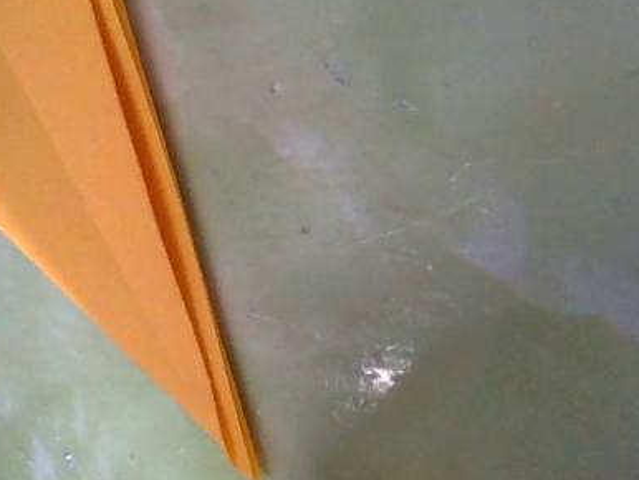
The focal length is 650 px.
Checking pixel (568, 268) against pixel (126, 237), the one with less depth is pixel (568, 268).
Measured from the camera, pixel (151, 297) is 100 mm away.
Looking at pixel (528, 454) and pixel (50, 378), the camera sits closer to pixel (528, 454).
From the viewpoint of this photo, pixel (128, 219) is 99 mm away.
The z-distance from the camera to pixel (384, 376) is 79 mm.
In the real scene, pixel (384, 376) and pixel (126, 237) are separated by 47 mm, point to point.
